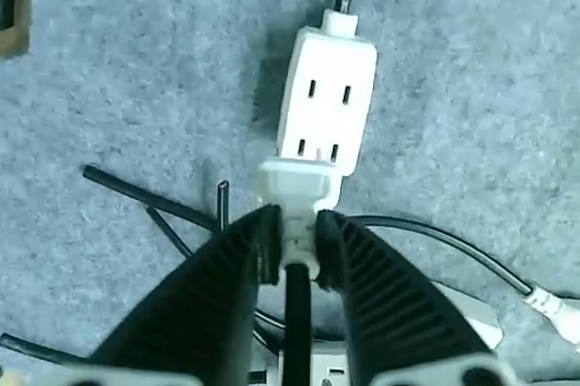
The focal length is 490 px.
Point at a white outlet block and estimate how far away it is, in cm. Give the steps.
Location: (325, 100)
Endpoints: (286, 82), (370, 100)
Size in the image = √((370 − 286)² + (100 − 82)²) = 86 px
Real size ≈ 3.1 cm
Distance = focal length × real size ÷ size in the image = 490 × 3.1 ÷ 86 = 17.7 cm
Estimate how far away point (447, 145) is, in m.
0.204
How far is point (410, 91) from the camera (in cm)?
19.5
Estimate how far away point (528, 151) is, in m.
0.208
